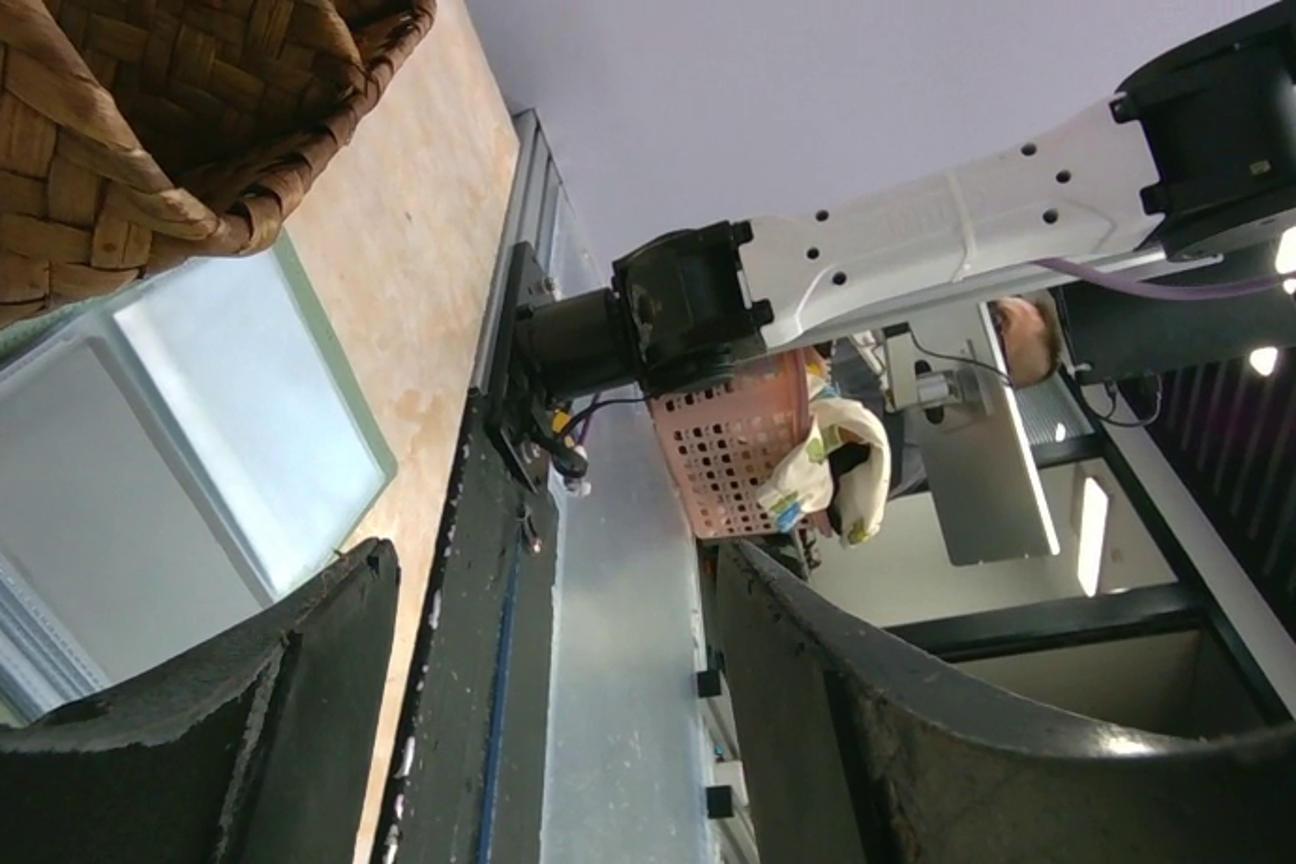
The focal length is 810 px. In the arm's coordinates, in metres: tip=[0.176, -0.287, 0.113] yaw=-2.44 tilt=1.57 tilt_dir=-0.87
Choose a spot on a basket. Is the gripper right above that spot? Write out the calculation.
Basket: at (14, 148)
Going straight down, the gripper lands at: (121, 661)
Offset right in the image ~ -0.094 m
Offset up in the image ~ 0.018 m
Image right, in the arm's axes = (cos(yaw), sin(yaw)) = (cos(-2.44), sin(-2.44)) = (-0.764, -0.645)
Image up, in the arm's axes = (-sin(yaw), cos(yaw)) = (0.645, -0.764)
Move = offset right * image right + offset up * image up = -0.094 * (-0.764, -0.645) + 0.018 * (0.645, -0.764) = (0.083, 0.047) m
Goal = tip + move = (0.176, -0.287) + (0.083, 0.047) = (0.259, -0.240) m
Length of the move = sqrt(0.083**2 + 0.047**2) = 0.095 m
Lined up (within 0.02 m)? 0.095 >= 0.02, so no
